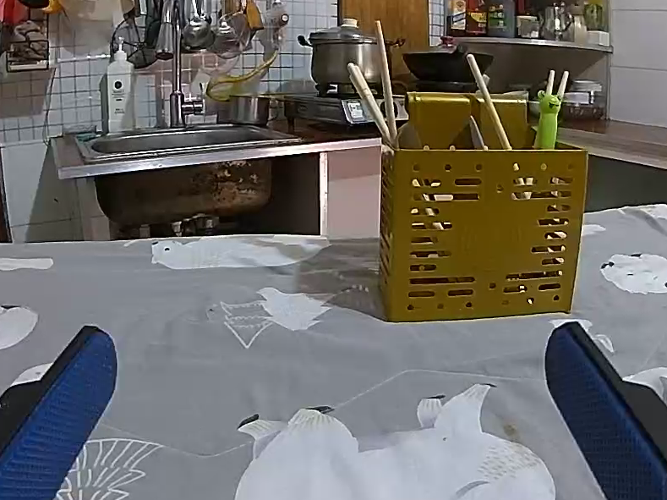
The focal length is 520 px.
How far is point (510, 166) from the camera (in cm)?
35.5
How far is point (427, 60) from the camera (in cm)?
167.7
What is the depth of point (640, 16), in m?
1.82
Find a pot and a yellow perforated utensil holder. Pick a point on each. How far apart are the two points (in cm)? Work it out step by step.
Pot: pixel (339, 44), depth ≈ 147.0 cm
Yellow perforated utensil holder: pixel (480, 231), depth ≈ 36.5 cm
Difference in the image plane ≈ 44.3 cm
Depth difference = 147.0 - 36.5 = 110.5 cm
Distance = sqrt(difference in the image plane^2 + depth difference^2) = sqrt(44.3^2 + 110.5^2) = 119.0 cm
